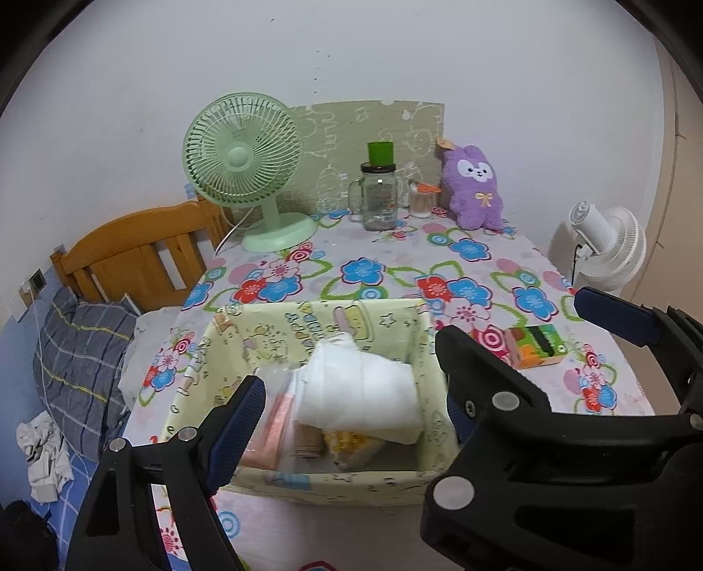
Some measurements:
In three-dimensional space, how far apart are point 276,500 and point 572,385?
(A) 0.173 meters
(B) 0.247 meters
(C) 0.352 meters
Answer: (C) 0.352 meters
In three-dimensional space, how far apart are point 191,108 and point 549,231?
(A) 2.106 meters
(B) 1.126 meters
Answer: (B) 1.126 meters
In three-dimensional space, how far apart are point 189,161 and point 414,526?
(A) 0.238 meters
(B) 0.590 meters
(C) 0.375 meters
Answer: (B) 0.590 meters
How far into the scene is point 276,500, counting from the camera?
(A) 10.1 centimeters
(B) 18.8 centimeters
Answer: (B) 18.8 centimeters
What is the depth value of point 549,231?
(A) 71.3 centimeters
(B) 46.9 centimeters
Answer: (A) 71.3 centimeters
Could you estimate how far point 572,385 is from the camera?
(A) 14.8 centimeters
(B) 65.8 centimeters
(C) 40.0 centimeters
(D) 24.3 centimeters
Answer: (D) 24.3 centimeters
